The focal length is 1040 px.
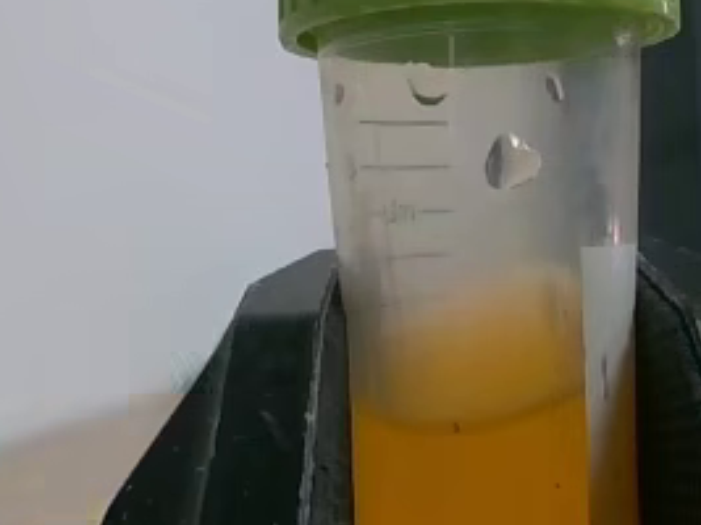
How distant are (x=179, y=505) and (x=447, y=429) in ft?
0.08

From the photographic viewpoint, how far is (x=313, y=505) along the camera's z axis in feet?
0.21

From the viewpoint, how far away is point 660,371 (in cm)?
7.7

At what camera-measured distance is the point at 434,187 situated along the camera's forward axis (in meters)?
0.08

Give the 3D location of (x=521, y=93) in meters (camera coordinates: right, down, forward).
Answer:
(0.013, -0.013, 0.077)

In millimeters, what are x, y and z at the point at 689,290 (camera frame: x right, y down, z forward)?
(26, 2, 80)

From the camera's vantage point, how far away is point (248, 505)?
0.209 ft

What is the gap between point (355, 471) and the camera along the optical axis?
0.282ft

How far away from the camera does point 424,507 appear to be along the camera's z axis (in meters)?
0.08

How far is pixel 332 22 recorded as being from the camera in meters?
0.08

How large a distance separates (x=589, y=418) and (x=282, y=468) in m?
0.03

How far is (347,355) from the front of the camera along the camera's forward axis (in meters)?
0.09

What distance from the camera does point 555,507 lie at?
0.08 metres

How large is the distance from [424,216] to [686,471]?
27 mm

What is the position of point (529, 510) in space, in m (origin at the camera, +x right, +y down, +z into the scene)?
(0.014, 0.019, 0.080)
